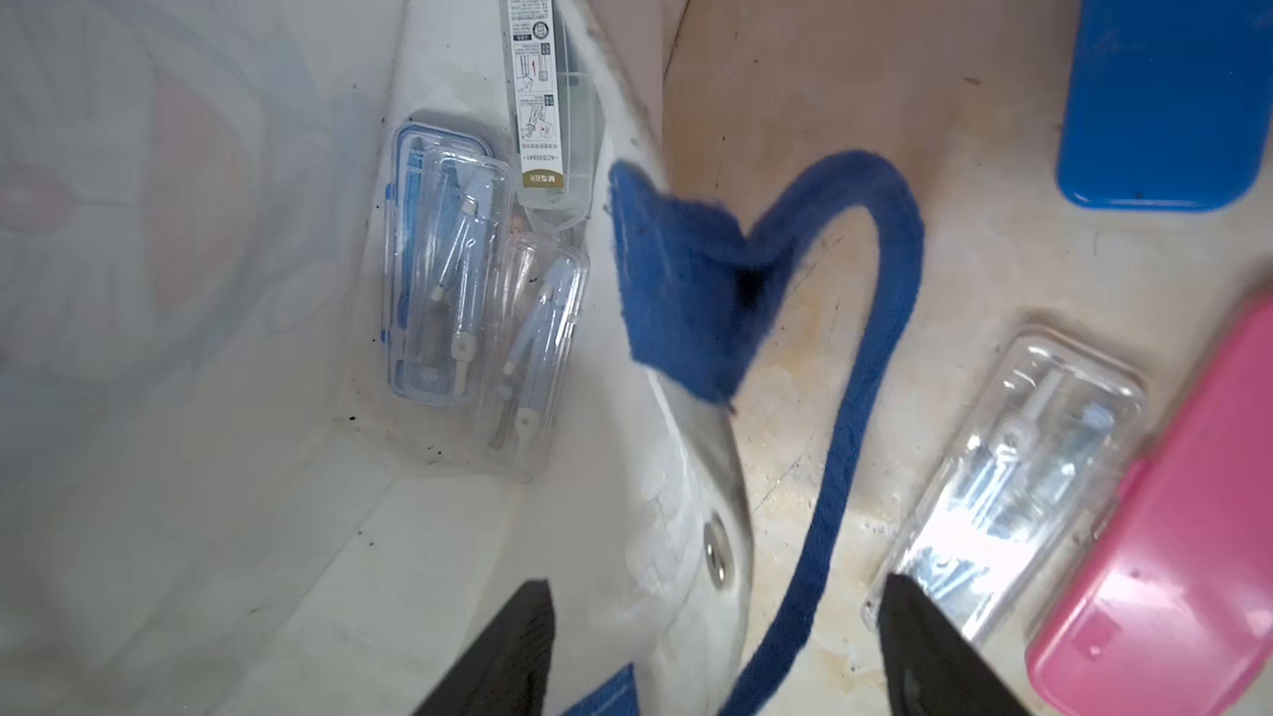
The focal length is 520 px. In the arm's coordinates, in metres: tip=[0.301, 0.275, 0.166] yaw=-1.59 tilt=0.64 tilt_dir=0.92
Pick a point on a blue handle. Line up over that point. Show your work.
Blue handle: at (864, 381)
Spot straight below the gripper: (884, 416)
Gap right in the image ≈ -0.009 m
Gap up in the image ≈ 0.014 m
Image right, in the arm's axes = (cos(yaw), sin(yaw)) = (cos(-1.59), sin(-1.59)) = (-0.019, -1.000)
Image up, in the arm's axes = (-sin(yaw), cos(yaw)) = (1.000, -0.019)
Move = gap right · image right + gap up · image up = -0.009 · (-0.019, -1.000) + 0.014 · (1.000, -0.019) = (0.014, 0.009) m
New position = tip + move = (0.301, 0.275) + (0.014, 0.009) = (0.315, 0.284) m
Distance to move = √(0.014² + 0.009²) = 0.017 m
Lined up to begin with (within 0.02 m)? 0.017 < 0.02, so yes
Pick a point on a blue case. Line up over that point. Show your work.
Blue case: at (1184, 28)
Spot straight below the gripper: (884, 416)
Gap right in the image ≈ 0.086 m
Gap up in the image ≈ 0.129 m
Image right, in the arm's axes = (cos(yaw), sin(yaw)) = (cos(-1.59), sin(-1.59)) = (-0.019, -1.000)
Image up, in the arm's axes = (-sin(yaw), cos(yaw)) = (1.000, -0.019)
Move = gap right · image right + gap up · image up = 0.086 · (-0.019, -1.000) + 0.129 · (1.000, -0.019) = (0.127, -0.088) m
New position = tip + move = (0.301, 0.275) + (0.127, -0.088) = (0.428, 0.187) m
Distance to move = √(0.127² + (-0.088)²) = 0.155 m
Lined up to begin with (within 0.02 m)? 0.155 ≥ 0.02, so no
